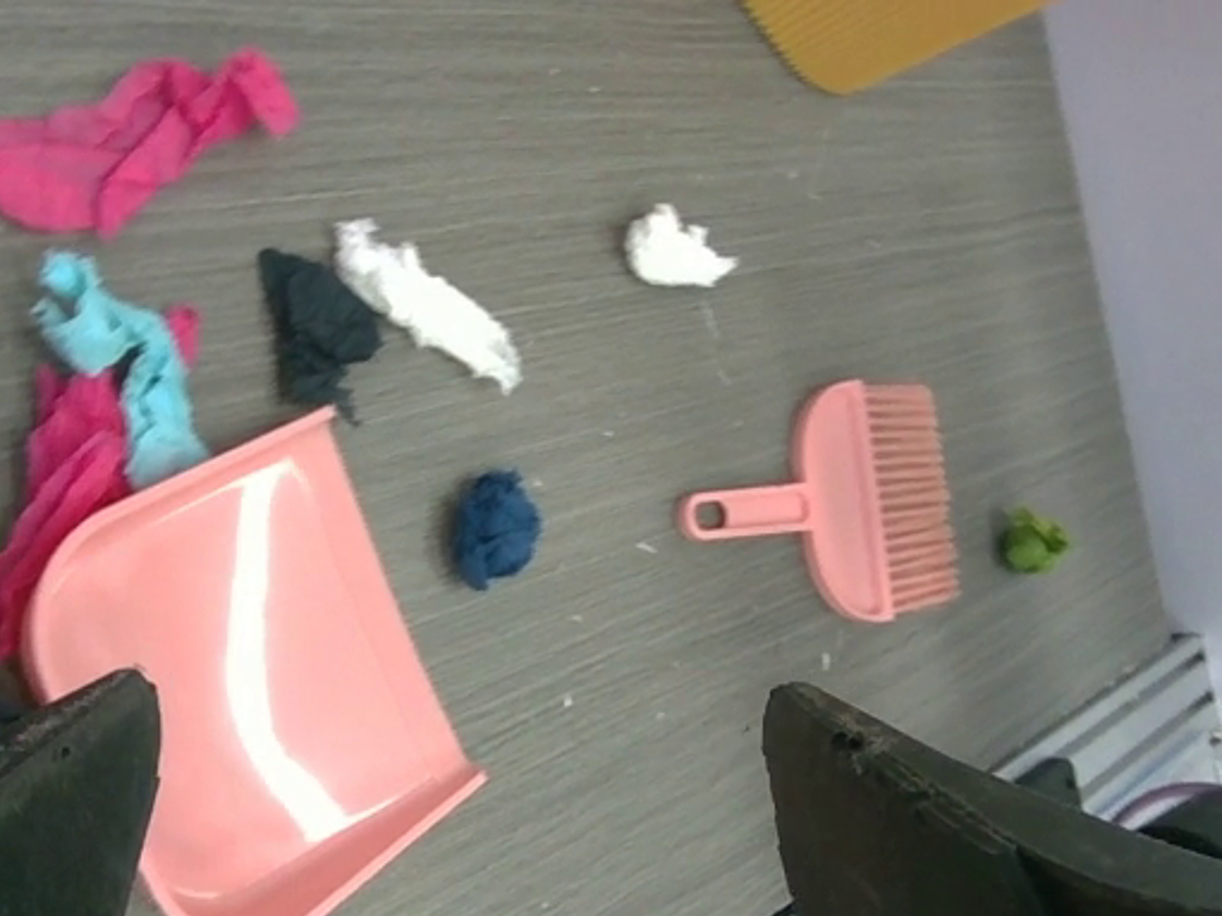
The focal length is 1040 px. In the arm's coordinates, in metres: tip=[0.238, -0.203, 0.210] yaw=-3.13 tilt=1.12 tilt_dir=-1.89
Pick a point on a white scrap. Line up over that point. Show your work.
White scrap: pixel (395, 285)
Where the gripper would land: (106, 721)
Offset right in the picture ≈ 0.085 m
Offset up in the picture ≈ 0.150 m
Picture right, in the arm's axes = (cos(yaw), sin(yaw)) = (cos(-3.13), sin(-3.13)) = (-1.000, -0.012)
Picture up, in the arm's axes = (-sin(yaw), cos(yaw)) = (0.012, -1.000)
Move = offset right * picture right + offset up * picture up = 0.085 * (-1.000, -0.012) + 0.150 * (0.012, -1.000) = (-0.083, -0.151) m
Goal = tip + move = (0.238, -0.203) + (-0.083, -0.151) = (0.155, -0.354) m
Distance to move = sqrt((-0.083)^2 + (-0.151)^2) = 0.172 m
Already lined up (within 0.02 m)? 0.172 >= 0.02, so no
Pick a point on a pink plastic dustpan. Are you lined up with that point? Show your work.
Pink plastic dustpan: pixel (218, 587)
Where the gripper would land: (106, 721)
Offset right in the picture ≈ 0.031 m
Offset up in the picture ≈ 0.043 m
Picture right, in the arm's axes = (cos(yaw), sin(yaw)) = (cos(-3.13), sin(-3.13)) = (-1.000, -0.012)
Picture up, in the arm's axes = (-sin(yaw), cos(yaw)) = (0.012, -1.000)
Move = offset right * picture right + offset up * picture up = 0.031 * (-1.000, -0.012) + 0.043 * (0.012, -1.000) = (-0.030, -0.043) m
Goal = tip + move = (0.238, -0.203) + (-0.030, -0.043) = (0.208, -0.246) m
Distance to move = sqrt((-0.030)^2 + (-0.043)^2) = 0.052 m
Lined up (within 0.02 m)? 0.052 >= 0.02, so no
